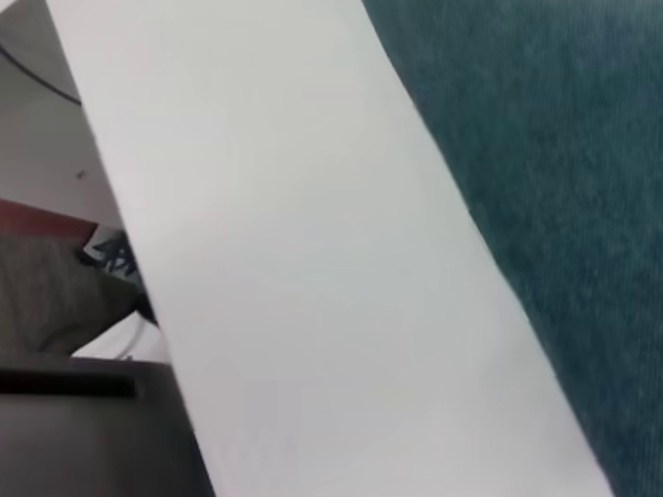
From the viewpoint of this photo, the spot at pixel (x=594, y=332) is 21.6 cm away.
The distance from the camera to the spot at pixel (x=558, y=209) is 22.4 cm.
The estimated depth of the spot at pixel (x=410, y=168) from the camera is 24.5 cm.
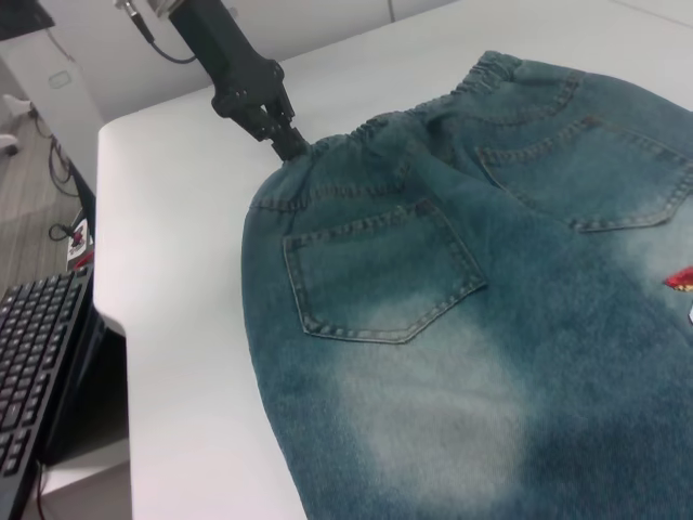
From the viewpoint of this photo, the spot at pixel (x=384, y=363) is 37.6 cm away.
The distance from the camera to the black keyboard at pixel (x=33, y=369) is 78.5 cm.
The estimated depth of the spot at pixel (x=243, y=16) from the camera is 80.8 cm.
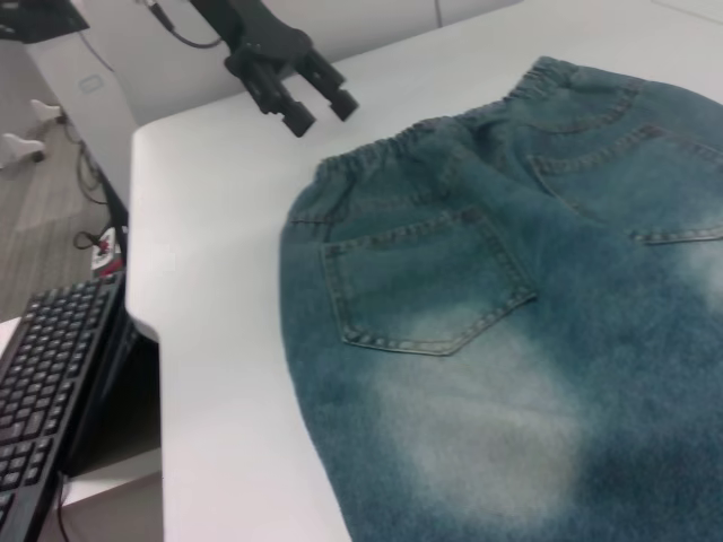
From the viewpoint of this photo, the waistband at pixel (x=373, y=158) is 57.5 cm away.
The distance from the camera to the black keyboard at pixel (x=45, y=385) is 78.1 cm.
The estimated depth of the spot at pixel (x=493, y=480) from the camera is 31.2 cm.
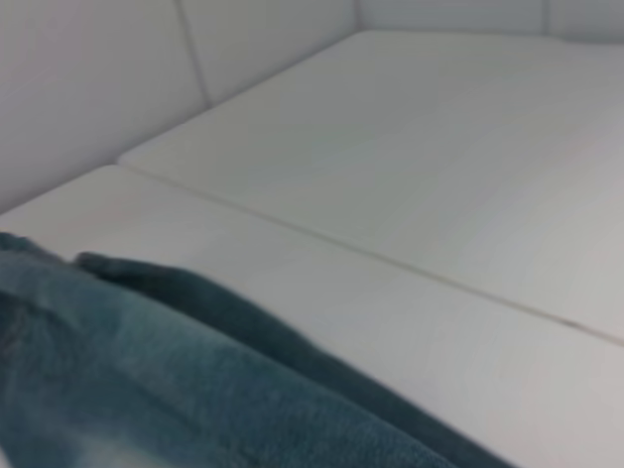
From the viewpoint of this photo, the white wall panel at pixel (x=83, y=86) is 84.8 cm away.
The distance from the camera to the spot at pixel (x=487, y=93) is 82.5 cm.
The estimated depth of the spot at pixel (x=329, y=130) from the camera is 83.9 cm.
